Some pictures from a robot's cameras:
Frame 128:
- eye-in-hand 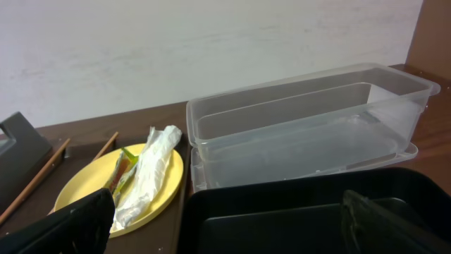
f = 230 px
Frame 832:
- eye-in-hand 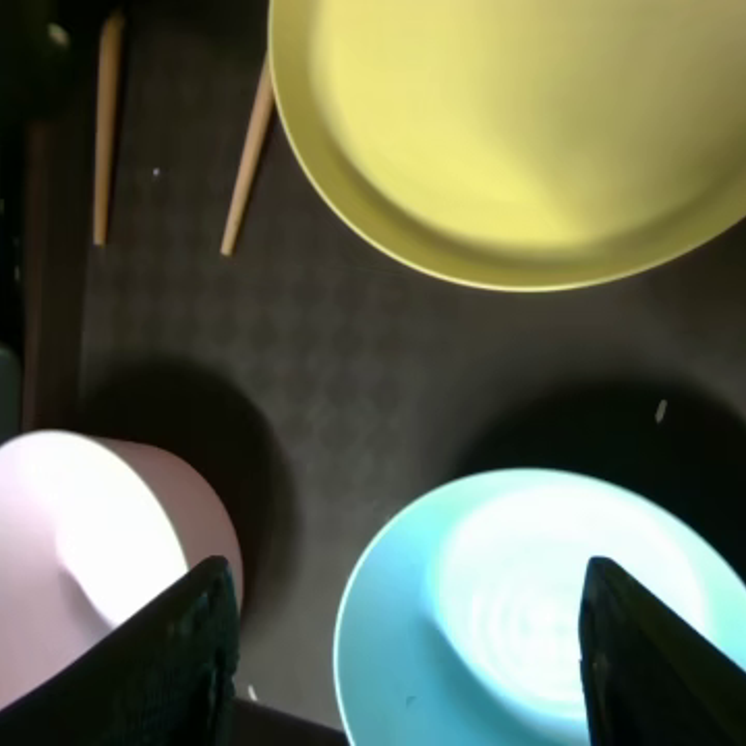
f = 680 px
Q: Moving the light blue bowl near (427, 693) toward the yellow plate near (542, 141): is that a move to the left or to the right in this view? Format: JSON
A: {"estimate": "right"}
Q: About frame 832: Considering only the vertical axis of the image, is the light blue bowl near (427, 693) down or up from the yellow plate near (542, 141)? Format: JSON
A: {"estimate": "down"}
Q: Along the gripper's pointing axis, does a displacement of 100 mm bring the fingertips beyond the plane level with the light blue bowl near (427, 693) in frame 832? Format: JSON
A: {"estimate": true}
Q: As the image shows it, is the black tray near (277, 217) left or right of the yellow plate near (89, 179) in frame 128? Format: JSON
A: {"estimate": "right"}
